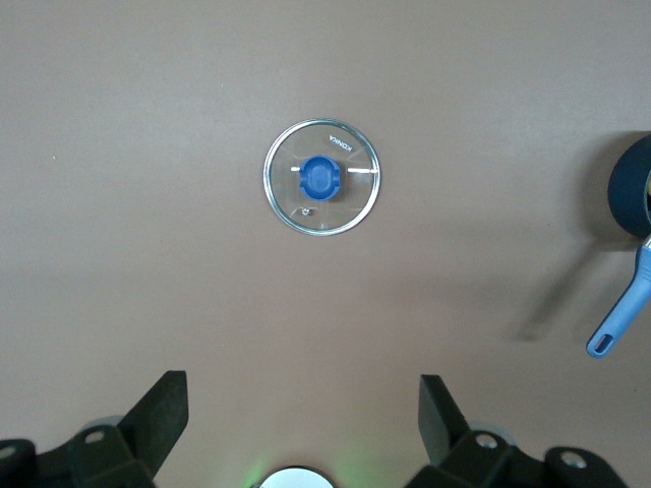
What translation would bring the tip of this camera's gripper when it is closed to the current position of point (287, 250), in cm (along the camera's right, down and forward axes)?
(-5.4, -5.9, 45.4)

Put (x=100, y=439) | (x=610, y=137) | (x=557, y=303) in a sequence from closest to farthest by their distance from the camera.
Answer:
(x=100, y=439), (x=610, y=137), (x=557, y=303)

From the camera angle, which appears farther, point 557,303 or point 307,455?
point 307,455

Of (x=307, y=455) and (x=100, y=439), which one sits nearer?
(x=100, y=439)

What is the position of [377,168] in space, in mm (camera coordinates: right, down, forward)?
(73, -119, 584)

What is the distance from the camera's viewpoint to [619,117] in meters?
0.557

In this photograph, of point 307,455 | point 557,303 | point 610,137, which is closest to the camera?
point 610,137

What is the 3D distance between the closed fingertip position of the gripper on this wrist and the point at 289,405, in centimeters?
54.9

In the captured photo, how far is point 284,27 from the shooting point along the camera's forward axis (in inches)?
21.88

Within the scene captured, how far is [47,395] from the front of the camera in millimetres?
689

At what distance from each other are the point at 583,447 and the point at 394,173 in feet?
1.848

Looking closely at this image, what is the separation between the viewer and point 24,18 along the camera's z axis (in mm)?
569

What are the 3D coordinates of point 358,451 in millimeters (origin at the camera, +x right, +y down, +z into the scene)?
(52, 354, 682)

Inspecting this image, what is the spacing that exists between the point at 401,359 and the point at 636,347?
0.372m

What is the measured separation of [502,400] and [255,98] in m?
0.621

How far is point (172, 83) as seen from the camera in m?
0.577

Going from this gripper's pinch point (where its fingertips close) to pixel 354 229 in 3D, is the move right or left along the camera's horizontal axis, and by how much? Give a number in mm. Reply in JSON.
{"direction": "right", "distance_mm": 50}

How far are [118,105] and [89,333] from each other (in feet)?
1.243

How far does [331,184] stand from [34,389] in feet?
2.094

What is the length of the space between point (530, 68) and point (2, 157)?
0.802 meters

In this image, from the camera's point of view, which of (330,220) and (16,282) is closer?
(330,220)

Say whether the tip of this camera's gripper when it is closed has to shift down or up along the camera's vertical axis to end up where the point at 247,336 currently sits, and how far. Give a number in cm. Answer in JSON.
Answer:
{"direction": "down", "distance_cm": 8.2}

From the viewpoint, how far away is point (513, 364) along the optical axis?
63.8 centimetres

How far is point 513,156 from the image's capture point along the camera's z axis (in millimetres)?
575

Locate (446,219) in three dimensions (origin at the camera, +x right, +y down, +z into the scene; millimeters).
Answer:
(178, -44, 597)

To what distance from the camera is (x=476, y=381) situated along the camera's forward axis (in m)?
0.646

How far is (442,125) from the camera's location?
0.571 meters
